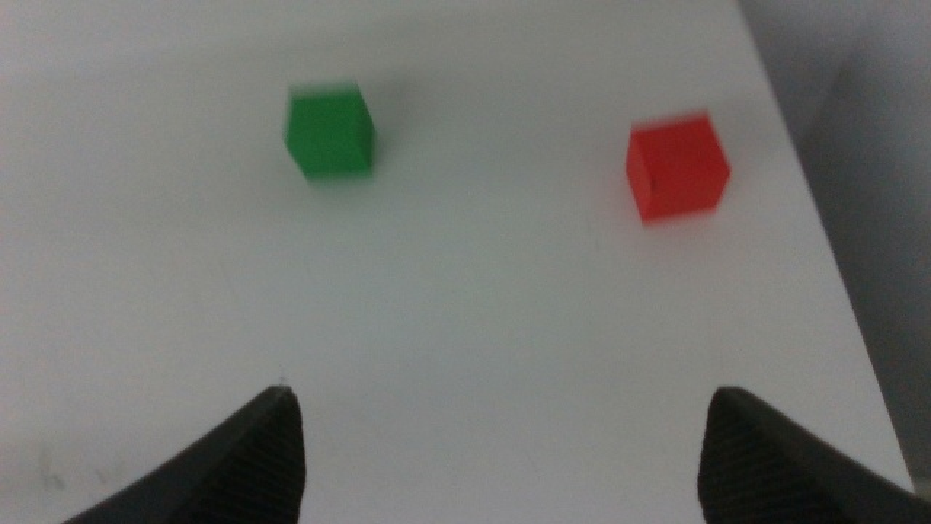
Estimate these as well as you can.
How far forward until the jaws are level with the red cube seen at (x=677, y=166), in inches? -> Around 12.8 inches forward.
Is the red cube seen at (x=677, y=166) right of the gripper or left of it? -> Right.
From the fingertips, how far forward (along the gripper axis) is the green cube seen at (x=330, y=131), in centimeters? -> Looks like 38.6 centimeters.
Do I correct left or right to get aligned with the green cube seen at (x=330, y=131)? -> Left!
